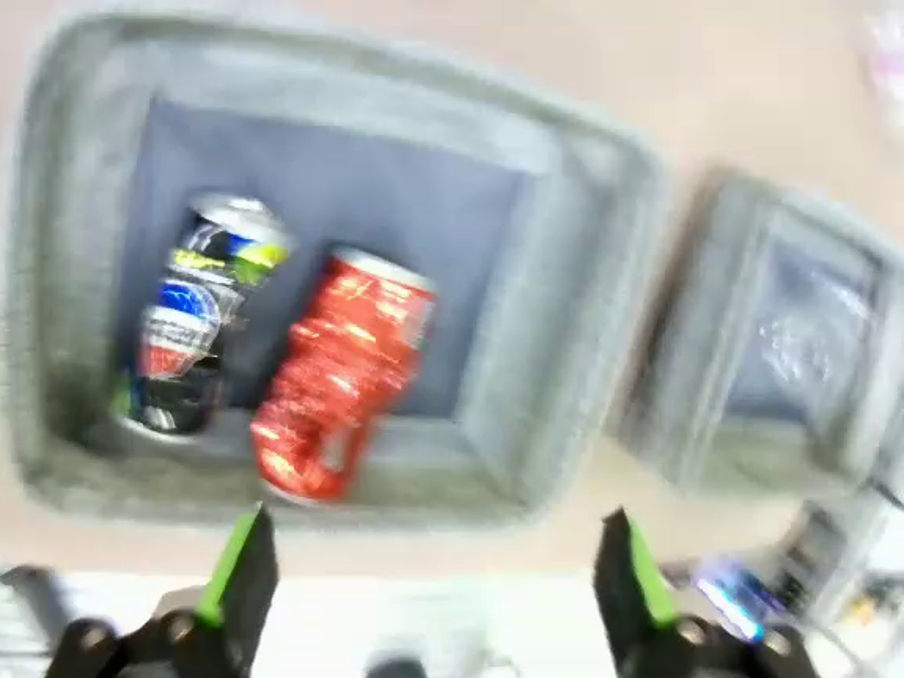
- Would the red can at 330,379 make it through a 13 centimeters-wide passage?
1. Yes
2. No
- 1
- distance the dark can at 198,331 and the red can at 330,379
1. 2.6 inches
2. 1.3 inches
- 1
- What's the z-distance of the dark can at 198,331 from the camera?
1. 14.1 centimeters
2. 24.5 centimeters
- 2
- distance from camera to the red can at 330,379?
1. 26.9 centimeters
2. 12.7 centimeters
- 1
